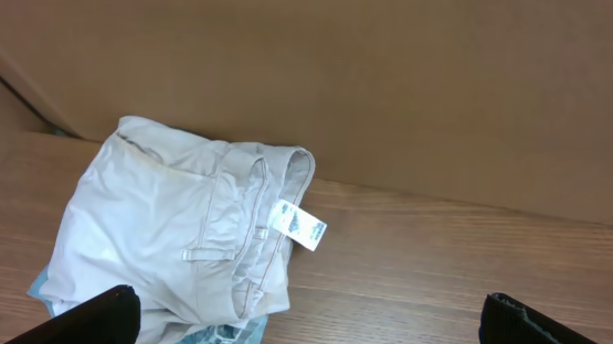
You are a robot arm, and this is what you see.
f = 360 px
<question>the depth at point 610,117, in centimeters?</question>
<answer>Somewhere near 33.3 cm.</answer>
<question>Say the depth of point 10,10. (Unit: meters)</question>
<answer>Estimated at 0.331 m.</answer>
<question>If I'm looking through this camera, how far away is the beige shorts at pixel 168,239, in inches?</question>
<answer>Maybe 15.7 in.</answer>
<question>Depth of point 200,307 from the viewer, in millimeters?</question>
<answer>The camera is 368 mm from point 200,307.</answer>
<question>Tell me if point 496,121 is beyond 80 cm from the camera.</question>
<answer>Nope</answer>
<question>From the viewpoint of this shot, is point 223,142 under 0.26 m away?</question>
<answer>Nope</answer>
